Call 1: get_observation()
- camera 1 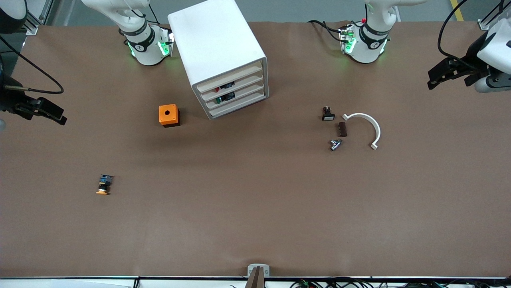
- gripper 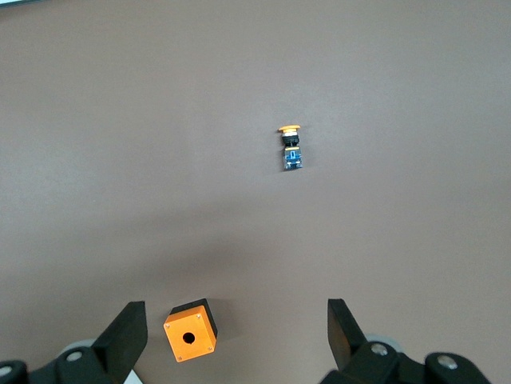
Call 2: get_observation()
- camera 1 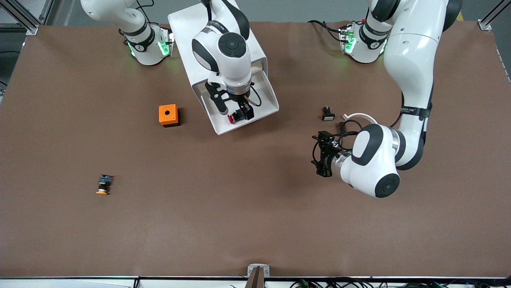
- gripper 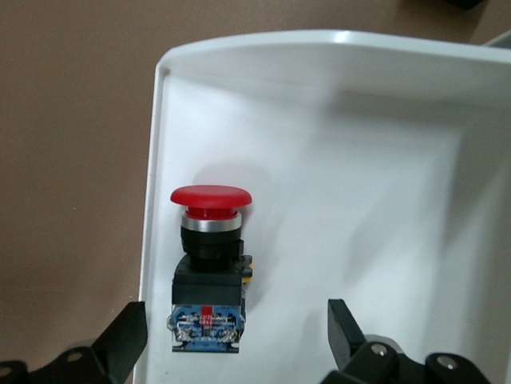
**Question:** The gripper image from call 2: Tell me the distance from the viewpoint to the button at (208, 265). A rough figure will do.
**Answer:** 6 inches.

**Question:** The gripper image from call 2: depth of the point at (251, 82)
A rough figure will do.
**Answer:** 7 inches.

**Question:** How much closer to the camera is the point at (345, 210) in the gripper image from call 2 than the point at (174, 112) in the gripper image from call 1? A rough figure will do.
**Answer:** 15 inches.

